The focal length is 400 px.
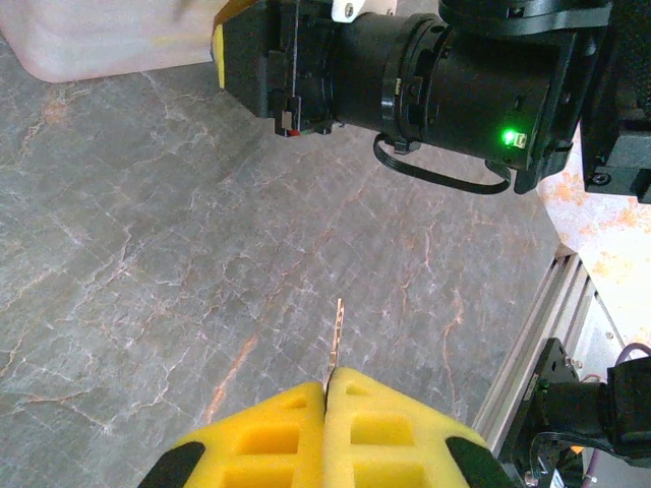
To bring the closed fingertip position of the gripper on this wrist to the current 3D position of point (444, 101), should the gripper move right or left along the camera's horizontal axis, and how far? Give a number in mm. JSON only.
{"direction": "right", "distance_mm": 53}

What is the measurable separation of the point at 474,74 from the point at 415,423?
0.148 m

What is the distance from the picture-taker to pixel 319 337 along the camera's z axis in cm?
28.0

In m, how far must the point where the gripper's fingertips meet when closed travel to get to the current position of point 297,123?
0.144

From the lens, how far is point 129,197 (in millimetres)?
224

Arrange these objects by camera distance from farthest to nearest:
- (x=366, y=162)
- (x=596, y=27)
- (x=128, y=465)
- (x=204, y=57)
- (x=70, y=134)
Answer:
(x=366, y=162), (x=204, y=57), (x=70, y=134), (x=128, y=465), (x=596, y=27)

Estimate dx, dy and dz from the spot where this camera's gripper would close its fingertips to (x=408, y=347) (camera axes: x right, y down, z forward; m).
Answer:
(0.072, 0.051, 0.240)

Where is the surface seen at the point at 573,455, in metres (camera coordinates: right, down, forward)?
(0.289, 0.241, 0.453)

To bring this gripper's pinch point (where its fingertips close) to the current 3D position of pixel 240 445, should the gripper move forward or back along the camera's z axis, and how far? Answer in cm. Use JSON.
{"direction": "back", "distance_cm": 2.5}

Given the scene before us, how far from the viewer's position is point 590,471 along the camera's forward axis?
0.461m

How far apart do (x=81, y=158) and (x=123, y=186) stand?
2.5cm

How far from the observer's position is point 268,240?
274mm

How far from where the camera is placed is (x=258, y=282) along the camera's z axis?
262 millimetres

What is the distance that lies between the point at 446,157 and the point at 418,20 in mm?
297

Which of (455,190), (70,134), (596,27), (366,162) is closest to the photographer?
(596,27)

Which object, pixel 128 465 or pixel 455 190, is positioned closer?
pixel 128 465

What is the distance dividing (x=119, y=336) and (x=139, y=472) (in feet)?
0.217

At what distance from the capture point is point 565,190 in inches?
24.20

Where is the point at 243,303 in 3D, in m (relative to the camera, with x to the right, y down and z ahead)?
(-0.048, 0.037, 0.250)

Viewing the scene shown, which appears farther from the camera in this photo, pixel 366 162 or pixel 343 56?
pixel 366 162

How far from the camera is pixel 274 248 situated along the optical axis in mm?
276

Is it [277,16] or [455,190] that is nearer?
[277,16]

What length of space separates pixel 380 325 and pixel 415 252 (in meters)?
0.089

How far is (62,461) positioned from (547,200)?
68.5 cm

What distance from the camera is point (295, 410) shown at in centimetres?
7.5

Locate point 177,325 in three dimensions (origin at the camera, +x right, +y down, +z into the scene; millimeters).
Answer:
(-79, 45, 221)

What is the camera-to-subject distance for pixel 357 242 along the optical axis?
32.9 cm
